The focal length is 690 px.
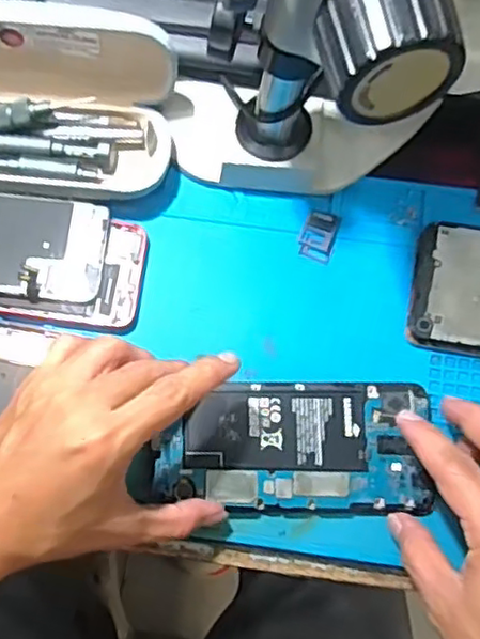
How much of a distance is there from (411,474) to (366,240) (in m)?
0.144

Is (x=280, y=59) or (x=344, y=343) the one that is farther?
(x=344, y=343)

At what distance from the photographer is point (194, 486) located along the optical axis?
0.369m

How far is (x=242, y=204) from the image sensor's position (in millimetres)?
441

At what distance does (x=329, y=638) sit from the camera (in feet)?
1.618

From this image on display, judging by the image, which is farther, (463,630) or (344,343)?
(344,343)

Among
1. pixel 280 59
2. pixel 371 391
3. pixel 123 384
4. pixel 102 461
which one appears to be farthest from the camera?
pixel 371 391

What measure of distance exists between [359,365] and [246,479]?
9.7cm

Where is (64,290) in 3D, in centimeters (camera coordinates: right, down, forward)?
(-10.4, -1.7, 40.2)

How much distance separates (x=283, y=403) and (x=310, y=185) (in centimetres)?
13.7

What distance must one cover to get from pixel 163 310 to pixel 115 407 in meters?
0.107

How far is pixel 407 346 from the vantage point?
1.369 feet

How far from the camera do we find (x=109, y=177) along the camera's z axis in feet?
1.400

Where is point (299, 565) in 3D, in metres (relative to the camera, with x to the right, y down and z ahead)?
(0.033, 0.139, 0.377)

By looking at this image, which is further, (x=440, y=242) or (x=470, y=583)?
(x=440, y=242)

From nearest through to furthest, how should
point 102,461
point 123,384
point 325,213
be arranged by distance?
point 102,461, point 123,384, point 325,213

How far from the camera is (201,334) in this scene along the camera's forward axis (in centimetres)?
41.3

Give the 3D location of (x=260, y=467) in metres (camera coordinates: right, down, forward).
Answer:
(0.011, 0.083, 0.380)

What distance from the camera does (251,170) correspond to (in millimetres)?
429

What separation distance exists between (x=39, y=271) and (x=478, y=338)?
0.256 meters

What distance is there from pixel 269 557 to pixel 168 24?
29.3cm

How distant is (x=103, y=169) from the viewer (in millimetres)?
425

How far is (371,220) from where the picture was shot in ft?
1.460
